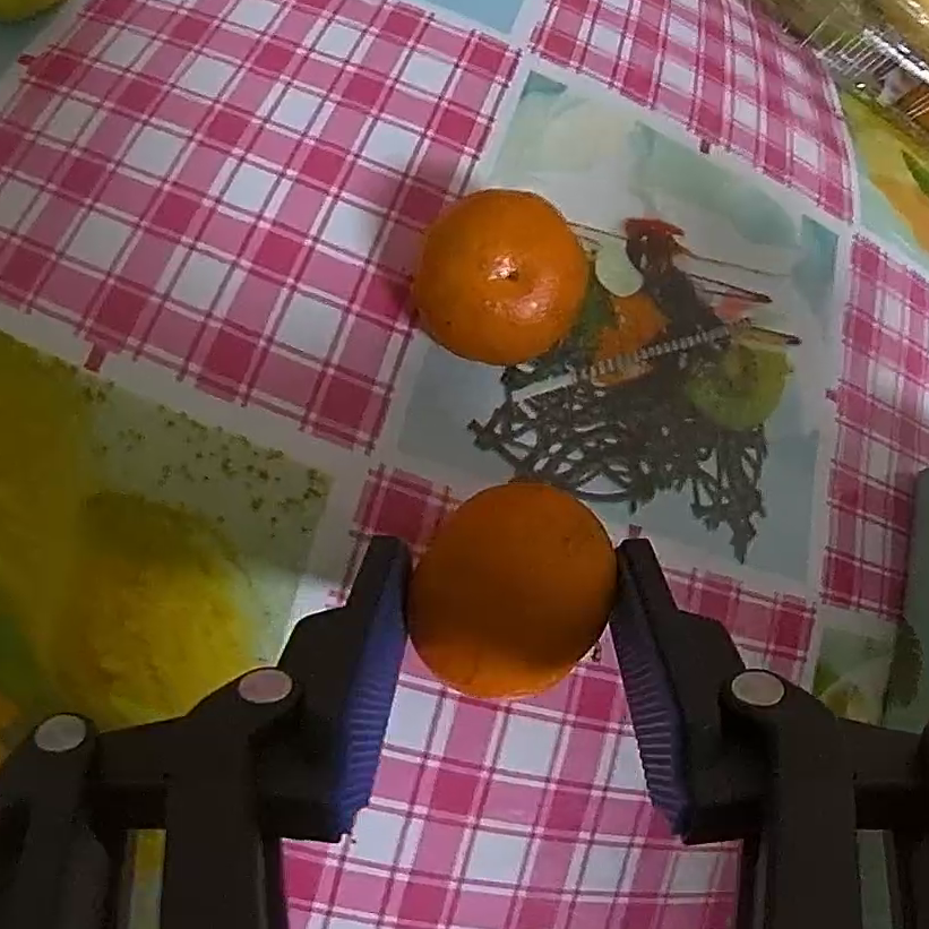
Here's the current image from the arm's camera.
(1) Turn the picture upside down. Is the green fruit seen at (738, 389) now to the right or left of the orange seen at (512, 590)?
Solution: left
(2) Pulled directly away from the camera, would the green fruit seen at (738, 389) lead the way ahead of the orange seen at (512, 590)?
Solution: yes
(3) An arrow drawn on the photo from the orange seen at (512, 590) to the green fruit seen at (738, 389) points which way horizontally, left or right?
Solution: right
(4) Treating the picture as a map oriented with north at the top, which is further south: the orange seen at (512, 590) or the green fruit seen at (738, 389)?
Solution: the orange
